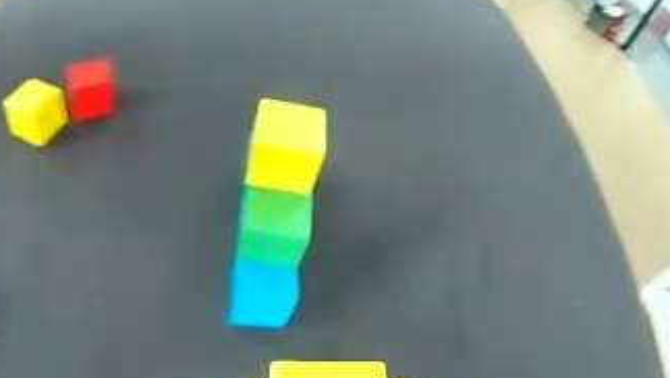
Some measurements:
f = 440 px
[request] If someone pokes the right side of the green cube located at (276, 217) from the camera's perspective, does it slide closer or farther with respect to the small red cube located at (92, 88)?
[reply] closer
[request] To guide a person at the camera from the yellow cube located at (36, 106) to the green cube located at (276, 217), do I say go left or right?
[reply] right
